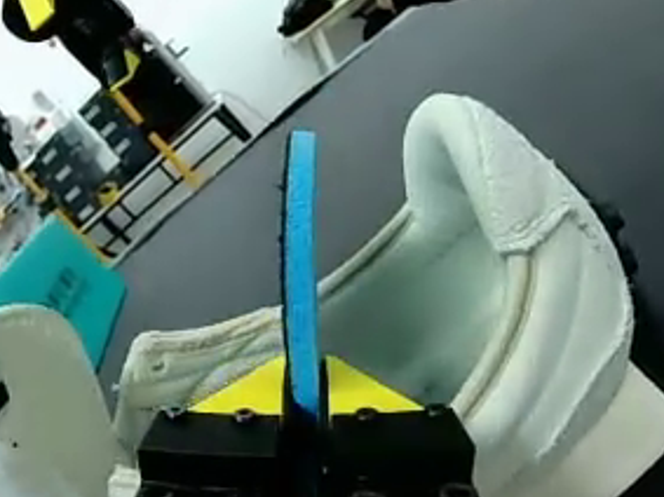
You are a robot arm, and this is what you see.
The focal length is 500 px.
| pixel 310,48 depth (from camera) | 2.90 m |
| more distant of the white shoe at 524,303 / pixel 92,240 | pixel 92,240 |
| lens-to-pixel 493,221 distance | 0.11 m |
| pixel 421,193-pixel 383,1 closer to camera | pixel 421,193 |
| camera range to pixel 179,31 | 2.73 m |
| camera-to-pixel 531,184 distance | 0.11 m |
